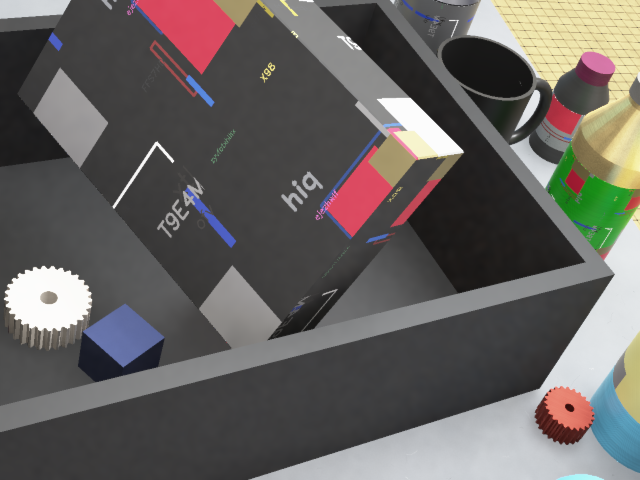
Operator: What is the Euclidean distance between the cube at (119, 346) and point (133, 344)? Report lengths in millimetres.
Robot: 8 mm.
Operator: Quick one: depth of point (552, 471)?
Options: 340 mm | 970 mm | 684 mm | 482 mm
Robot: 684 mm
Operator: The cube at (119, 346) or the bottle at (572, 104): which one is farther away from the camera?
Options: the cube | the bottle
Robot: the bottle
Operator: I need to know which of point (136, 454) and the gear at (564, 415) is farther from the camera.
Options: point (136, 454) | the gear at (564, 415)
Robot: the gear at (564, 415)
Operator: How far back from the lens is point (631, 382)?
Options: 980 mm | 675 mm
Robot: 675 mm
Operator: Is point (10, 59) farther from the camera than point (417, 324)?
Options: Yes | No
Robot: Yes
